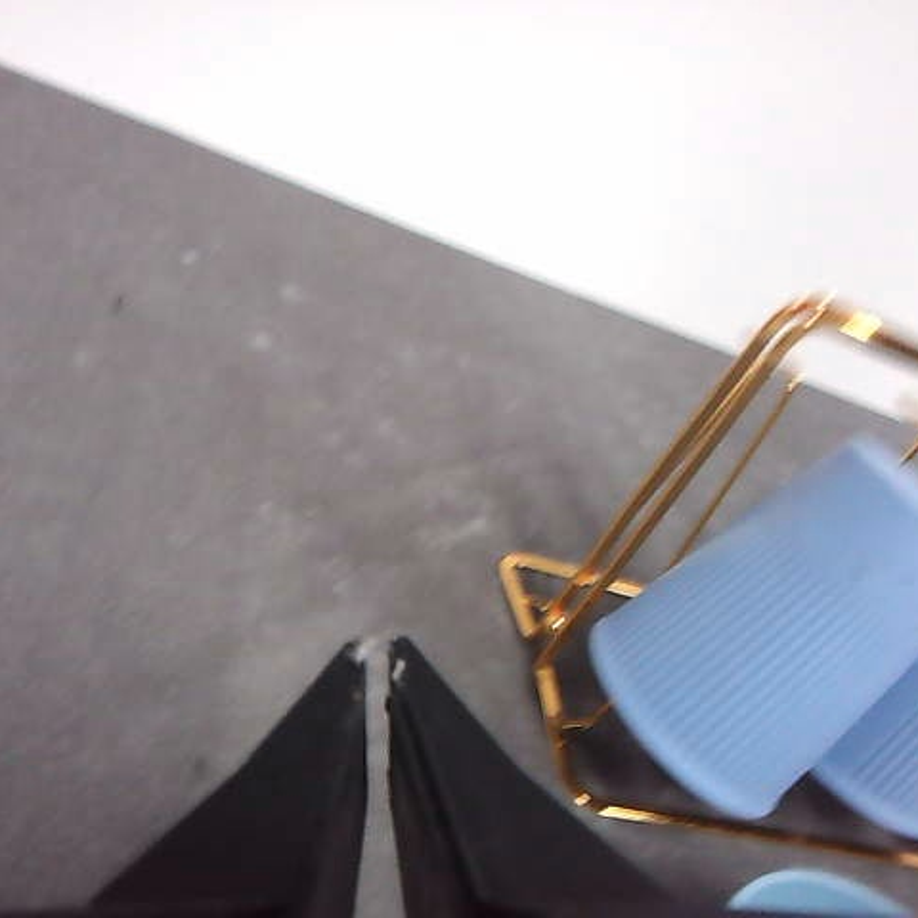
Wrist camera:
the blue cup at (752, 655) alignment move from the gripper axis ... right 4.6 inches, down 3.2 inches
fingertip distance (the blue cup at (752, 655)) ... 7.5 inches
